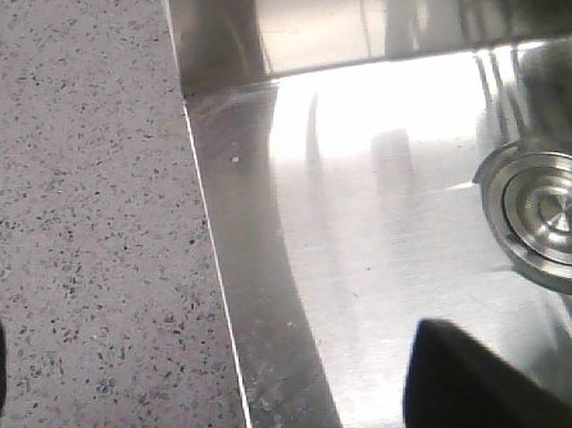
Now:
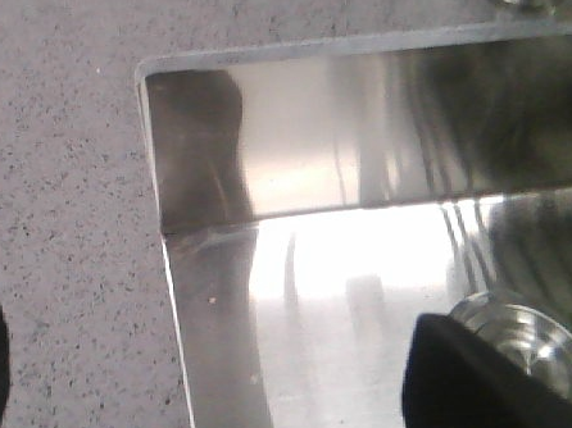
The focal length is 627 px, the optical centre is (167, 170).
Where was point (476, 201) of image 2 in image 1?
[514, 47]
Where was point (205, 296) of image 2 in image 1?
[228, 155]
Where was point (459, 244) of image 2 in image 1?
[493, 93]
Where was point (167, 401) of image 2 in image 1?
[191, 241]
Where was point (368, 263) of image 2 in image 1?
[396, 116]
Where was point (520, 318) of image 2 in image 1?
[557, 164]
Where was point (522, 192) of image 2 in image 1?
[565, 36]
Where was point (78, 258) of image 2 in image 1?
[93, 106]
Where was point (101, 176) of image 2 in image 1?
[113, 21]
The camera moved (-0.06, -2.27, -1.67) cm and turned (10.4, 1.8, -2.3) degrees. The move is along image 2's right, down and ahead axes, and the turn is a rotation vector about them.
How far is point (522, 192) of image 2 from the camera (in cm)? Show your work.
Same point in image 1: (565, 36)
Lens distortion: small
With the camera's turn undone = (565, 36) rotated by (-10.4, -1.8, 2.3) degrees = (533, 168)
Parallax in y = 168 - 192 = -24 px
Pixels from centre = 168 - 170 = -2 px
Depth = (focal length * move down - pixels from centre * move ahead) / parallax = (627 * (-2.27) - (-2) * (-1.67)) / (-24) = (-1423.29 - 3.34) / (-24) = -1426.63 / (-24) = 59.4 cm
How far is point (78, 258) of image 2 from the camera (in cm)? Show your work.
Same point in image 1: (93, 106)
Lens distortion: small
With the camera's turn undone = (93, 106) rotated by (-10.4, -1.8, 2.3) degrees = (73, 217)
Parallax in y = 217 - 258 = -41 px
Pixels from centre = 217 - 170 = 47 px
Depth = (focal length * move down - pixels from centre * move ahead) / parallax = (627 * (-2.27) - 47 * (-1.67)) / (-41) = (-1423.29 - (-78.49)) / (-41) = -1344.8 / (-41) = 32.8 cm
